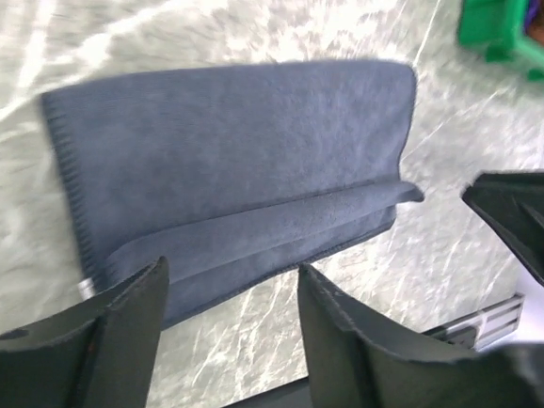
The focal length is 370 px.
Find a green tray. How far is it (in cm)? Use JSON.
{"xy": [491, 22], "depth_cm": 35.9}
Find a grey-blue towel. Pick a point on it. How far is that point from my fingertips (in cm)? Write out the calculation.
Where the fingertips would meet: pixel (232, 269), depth ≈ 14.9 cm
Grey-blue towel: pixel (241, 172), depth ≈ 26.8 cm
Ahead = object depth - fingertip depth = 26.8 - 14.9 = 11.9 cm
Right of the fingertips ≈ 0.2 cm
Down from the fingertips ≈ -5.7 cm
Total distance = √(ahead² + right² + down²) = √(11.9² + 0.2² + (-5.7)²) = 13.2 cm
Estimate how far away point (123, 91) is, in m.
0.213
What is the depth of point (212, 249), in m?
0.245
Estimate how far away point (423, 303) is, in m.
0.471
